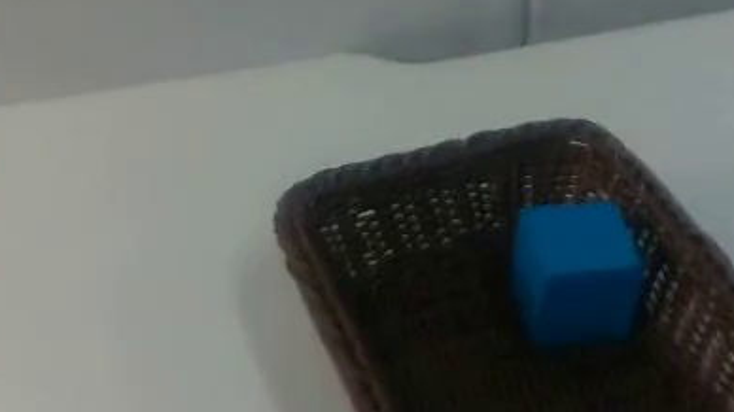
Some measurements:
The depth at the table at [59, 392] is 57.7 cm.
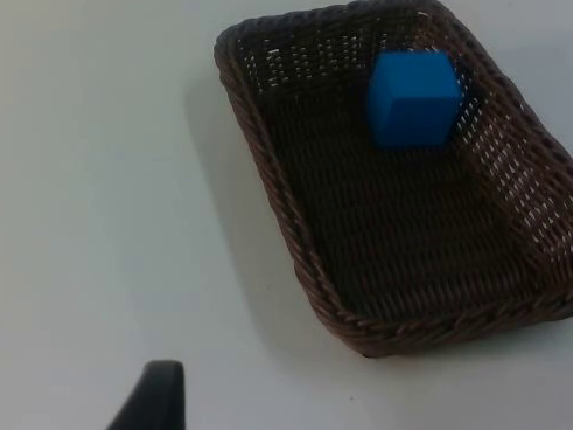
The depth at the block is 49.9 cm.
